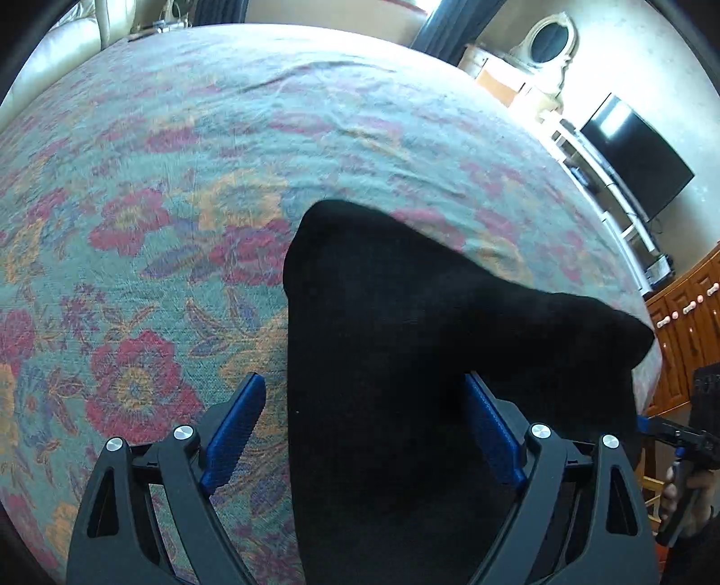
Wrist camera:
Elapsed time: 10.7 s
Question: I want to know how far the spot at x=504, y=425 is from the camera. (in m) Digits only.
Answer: 0.075

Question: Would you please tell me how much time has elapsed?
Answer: The elapsed time is 10.7 seconds.

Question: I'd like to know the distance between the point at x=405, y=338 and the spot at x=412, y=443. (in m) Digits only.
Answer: 0.047

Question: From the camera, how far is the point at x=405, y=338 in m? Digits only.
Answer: 0.121

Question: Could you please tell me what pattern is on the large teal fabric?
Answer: A floral pattern

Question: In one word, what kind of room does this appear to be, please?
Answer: Bedroom

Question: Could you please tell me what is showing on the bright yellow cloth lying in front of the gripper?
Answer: The cloth is black, not yellow.

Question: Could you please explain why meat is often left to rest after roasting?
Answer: Resting lets the juices redistribute so that the meat stays moist when it is cut.

